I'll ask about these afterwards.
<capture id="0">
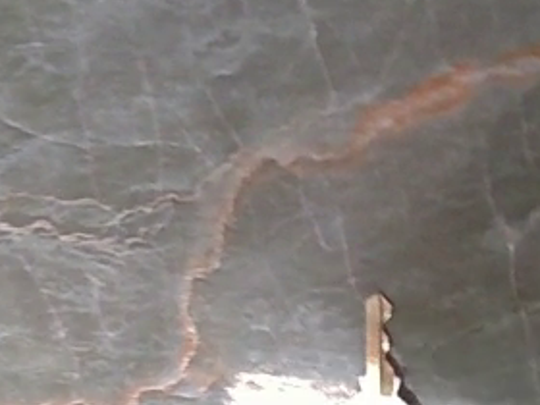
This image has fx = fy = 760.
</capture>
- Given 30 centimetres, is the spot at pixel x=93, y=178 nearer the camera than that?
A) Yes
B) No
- A)
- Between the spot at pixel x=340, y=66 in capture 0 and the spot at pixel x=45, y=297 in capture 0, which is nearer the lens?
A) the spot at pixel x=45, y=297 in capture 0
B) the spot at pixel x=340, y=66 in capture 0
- B)
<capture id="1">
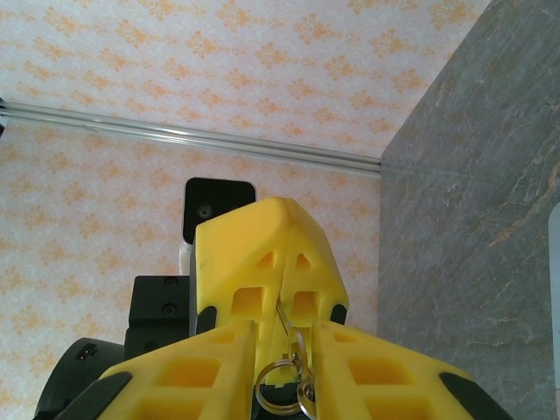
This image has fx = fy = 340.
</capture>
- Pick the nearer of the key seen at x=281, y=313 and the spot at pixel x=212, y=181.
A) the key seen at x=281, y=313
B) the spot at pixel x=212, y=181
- A)
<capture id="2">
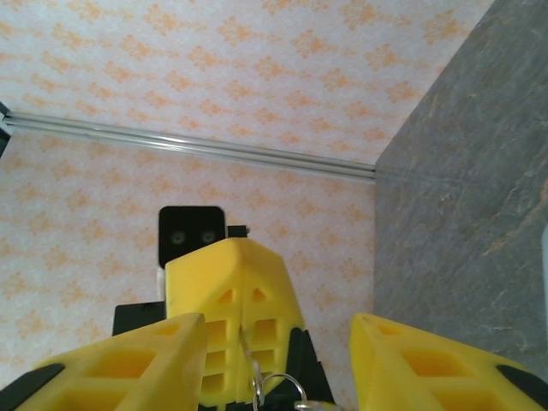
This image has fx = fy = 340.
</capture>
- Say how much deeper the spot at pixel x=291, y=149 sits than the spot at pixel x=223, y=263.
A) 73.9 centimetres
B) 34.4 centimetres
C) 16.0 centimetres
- A)
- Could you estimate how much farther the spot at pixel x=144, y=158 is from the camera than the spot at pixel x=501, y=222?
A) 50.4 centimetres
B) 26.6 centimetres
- A)
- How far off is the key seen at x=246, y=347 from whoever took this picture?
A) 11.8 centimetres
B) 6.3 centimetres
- A)
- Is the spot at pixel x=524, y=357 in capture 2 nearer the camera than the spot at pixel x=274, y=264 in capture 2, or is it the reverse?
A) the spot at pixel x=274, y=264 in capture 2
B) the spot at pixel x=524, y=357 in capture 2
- A)
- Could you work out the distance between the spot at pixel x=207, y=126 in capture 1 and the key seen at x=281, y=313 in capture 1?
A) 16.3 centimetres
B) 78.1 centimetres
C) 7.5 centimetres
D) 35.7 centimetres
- B)
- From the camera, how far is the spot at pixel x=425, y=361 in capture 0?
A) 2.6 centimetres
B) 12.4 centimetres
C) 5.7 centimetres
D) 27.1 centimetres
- B)
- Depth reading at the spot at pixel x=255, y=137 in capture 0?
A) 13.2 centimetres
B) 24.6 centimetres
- A)
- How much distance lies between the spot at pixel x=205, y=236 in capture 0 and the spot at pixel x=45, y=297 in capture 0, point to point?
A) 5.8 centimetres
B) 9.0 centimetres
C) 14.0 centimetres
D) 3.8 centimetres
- D)
